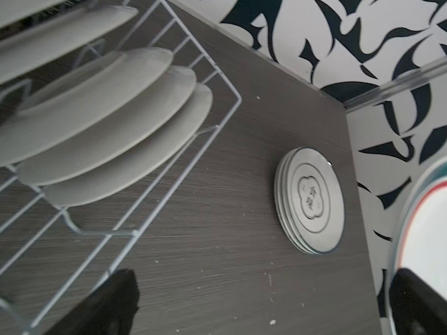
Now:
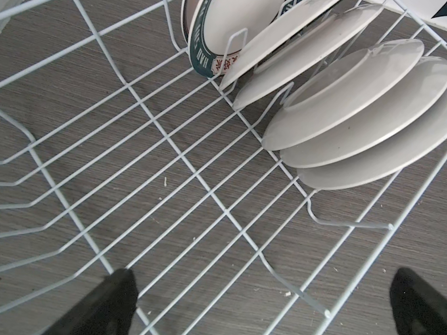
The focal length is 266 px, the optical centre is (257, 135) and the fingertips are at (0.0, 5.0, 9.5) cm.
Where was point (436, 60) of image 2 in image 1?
[185, 71]
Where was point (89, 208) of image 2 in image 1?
out of view
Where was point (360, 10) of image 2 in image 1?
[116, 9]
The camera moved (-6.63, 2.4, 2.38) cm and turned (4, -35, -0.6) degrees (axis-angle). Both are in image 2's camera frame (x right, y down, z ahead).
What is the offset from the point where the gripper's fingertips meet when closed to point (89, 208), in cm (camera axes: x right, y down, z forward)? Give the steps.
Same point in image 1: out of view, so can't triangulate
Estimated depth ≈ 27.7 cm
Right of the camera ≈ -17.5 cm
Down from the camera ≈ 7.1 cm
Offset = (right, down, depth) - fingertips = (-17.5, 7.1, 27.7) - (0.0, 5.0, 9.5) = (-17.5, 2.1, 18.2) cm
Between the fingers? no
